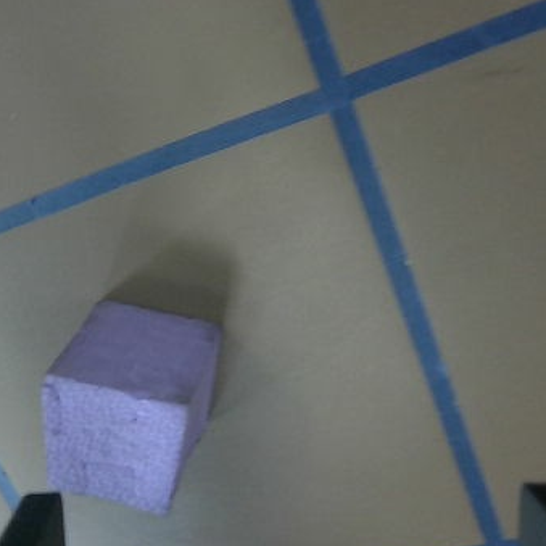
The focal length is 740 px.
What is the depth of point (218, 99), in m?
0.29
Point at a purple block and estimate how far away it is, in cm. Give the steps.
Location: (128, 388)
Edges: (103, 497), (146, 310)
Span in pixels = √((146 - 103)² + (497 - 310)²) = 192 px
Actual span ≈ 7.9 cm
Depth = focal length · actual span / span in pixels = 740 · 7.9 / 192 = 30.4 cm
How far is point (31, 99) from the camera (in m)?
0.31
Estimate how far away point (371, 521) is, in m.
0.37
